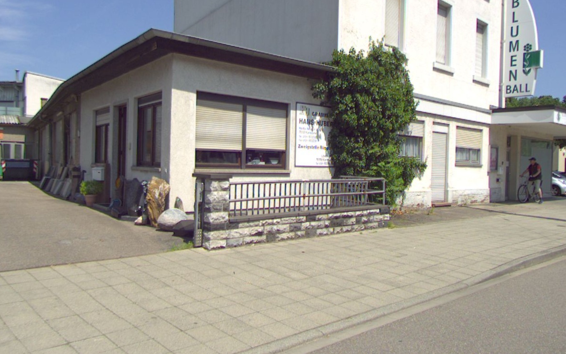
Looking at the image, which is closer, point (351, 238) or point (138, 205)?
point (351, 238)

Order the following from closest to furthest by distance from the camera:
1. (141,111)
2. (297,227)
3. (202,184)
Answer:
(202,184) → (297,227) → (141,111)

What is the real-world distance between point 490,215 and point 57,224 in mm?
11961

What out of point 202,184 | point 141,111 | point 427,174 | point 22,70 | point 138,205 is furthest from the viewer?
point 22,70

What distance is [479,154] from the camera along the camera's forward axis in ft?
61.4

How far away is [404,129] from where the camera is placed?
14777 mm

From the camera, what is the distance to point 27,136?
31322mm

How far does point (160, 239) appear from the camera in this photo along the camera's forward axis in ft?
25.7

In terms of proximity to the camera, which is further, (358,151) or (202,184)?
(358,151)

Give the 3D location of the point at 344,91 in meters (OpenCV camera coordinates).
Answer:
(1.53, -2.07, 12.04)

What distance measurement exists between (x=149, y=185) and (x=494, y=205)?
44.2 ft

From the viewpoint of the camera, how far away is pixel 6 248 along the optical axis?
6.42 metres

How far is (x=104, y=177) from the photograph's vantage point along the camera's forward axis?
11.8m

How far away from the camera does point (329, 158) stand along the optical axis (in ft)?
40.2

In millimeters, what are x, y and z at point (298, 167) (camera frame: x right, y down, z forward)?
(344, -219, 11470)

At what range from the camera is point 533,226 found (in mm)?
12420

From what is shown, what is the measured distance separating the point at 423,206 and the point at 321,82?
20.6 ft

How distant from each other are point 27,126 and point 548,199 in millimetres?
30750

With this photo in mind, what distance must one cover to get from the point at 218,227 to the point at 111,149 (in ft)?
19.6

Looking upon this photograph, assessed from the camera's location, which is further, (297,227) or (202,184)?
(297,227)

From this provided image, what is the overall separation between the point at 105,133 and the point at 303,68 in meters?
5.77

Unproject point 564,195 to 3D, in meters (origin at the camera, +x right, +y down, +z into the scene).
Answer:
(13.69, 0.88, 24.48)

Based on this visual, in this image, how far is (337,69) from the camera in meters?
11.6
